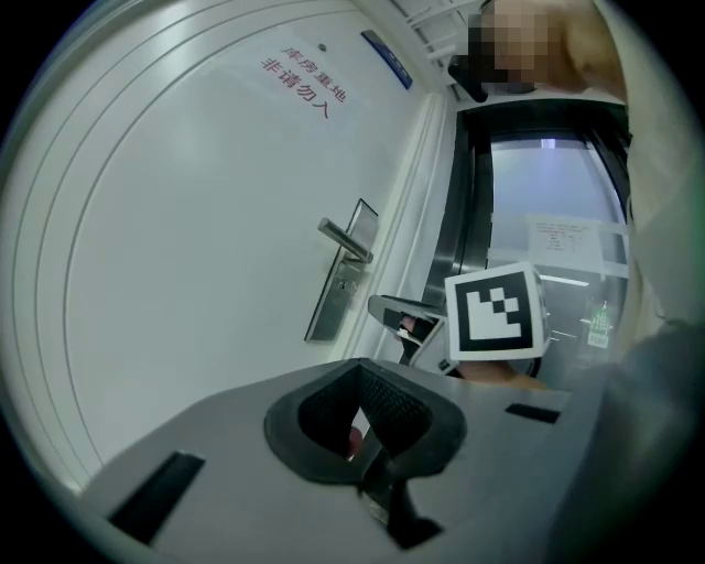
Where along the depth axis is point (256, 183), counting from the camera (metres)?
Around 0.216 meters

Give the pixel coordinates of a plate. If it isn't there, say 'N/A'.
(343, 286)

